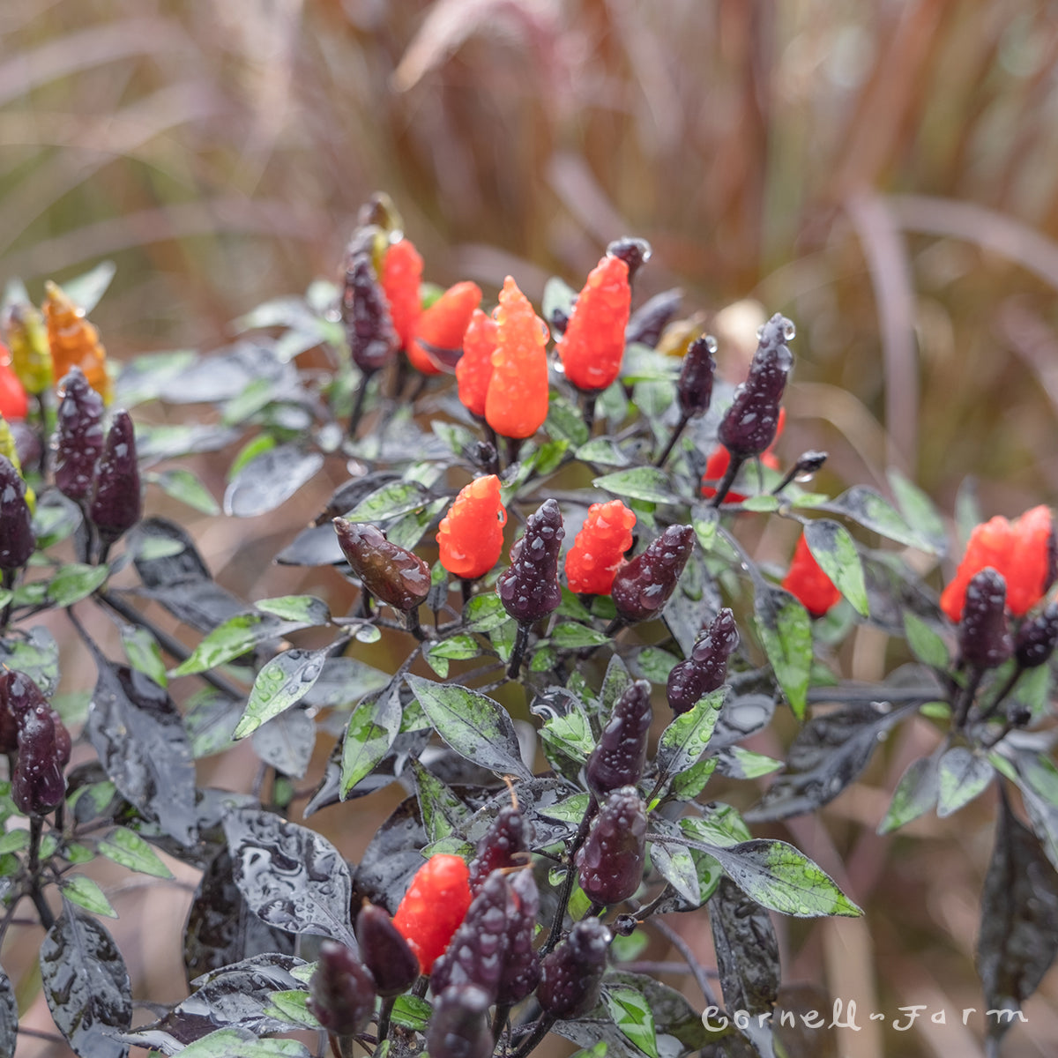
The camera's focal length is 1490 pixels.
Prompt: How far is the dark purple pepper at (760, 393) from me, looking through this camera?
Response: ~239 mm.

Prompt: Looking at this photo, what's the depth of the orange-red pepper with dew at (517, 367)?
Response: ~236 mm.

Prompt: how far away is the dark purple leaf at (145, 747) from the camera in this shot
Response: ~252 mm.

Prompt: The green leaf at (782, 880) to the dark purple pepper at (760, 393), how far?
Response: ~76 mm.

Prompt: I want to know how far pixel (700, 386) is from the camera.
Response: ~246 mm.

Prompt: Compute the norm of the vector from the dark purple leaf at (145, 747) to the orange-red pepper with dew at (517, 367).
Response: ~90 mm.

